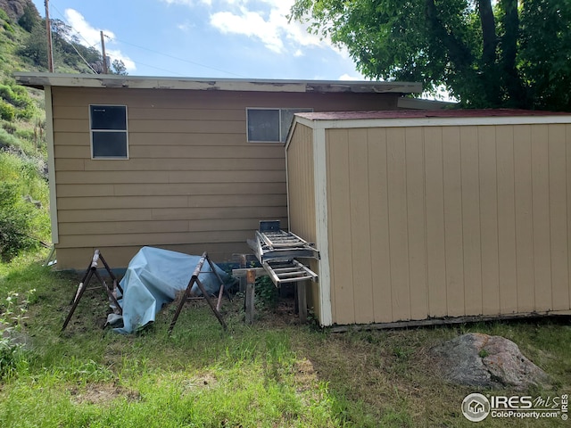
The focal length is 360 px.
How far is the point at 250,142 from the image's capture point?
20.0 feet

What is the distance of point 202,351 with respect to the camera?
10.4ft

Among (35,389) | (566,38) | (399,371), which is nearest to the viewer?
(35,389)

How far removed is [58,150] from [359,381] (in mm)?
5557

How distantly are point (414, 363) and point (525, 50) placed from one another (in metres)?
5.60

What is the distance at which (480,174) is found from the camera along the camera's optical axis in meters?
3.79

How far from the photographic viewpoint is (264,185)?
6164mm

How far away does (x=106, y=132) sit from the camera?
19.0ft

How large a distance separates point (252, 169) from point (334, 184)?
2.77 m

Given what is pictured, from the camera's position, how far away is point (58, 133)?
5.61 meters

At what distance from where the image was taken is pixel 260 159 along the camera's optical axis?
613 centimetres

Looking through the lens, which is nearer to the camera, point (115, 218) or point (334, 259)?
point (334, 259)

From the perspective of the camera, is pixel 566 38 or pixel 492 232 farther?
pixel 566 38

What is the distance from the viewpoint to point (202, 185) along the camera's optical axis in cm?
600

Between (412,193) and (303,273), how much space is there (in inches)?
55.5

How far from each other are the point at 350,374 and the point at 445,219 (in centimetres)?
194

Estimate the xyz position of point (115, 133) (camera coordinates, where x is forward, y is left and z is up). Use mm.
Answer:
(5793, 2768, 1315)

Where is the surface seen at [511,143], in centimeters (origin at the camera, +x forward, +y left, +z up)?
(382, -243, 76)

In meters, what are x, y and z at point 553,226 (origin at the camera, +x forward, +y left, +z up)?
(3.88, -2.93, -0.13)

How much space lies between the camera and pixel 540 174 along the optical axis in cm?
387

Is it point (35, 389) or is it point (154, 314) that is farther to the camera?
point (154, 314)

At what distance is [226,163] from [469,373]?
460 centimetres

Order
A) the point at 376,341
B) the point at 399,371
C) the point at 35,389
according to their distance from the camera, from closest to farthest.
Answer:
1. the point at 35,389
2. the point at 399,371
3. the point at 376,341
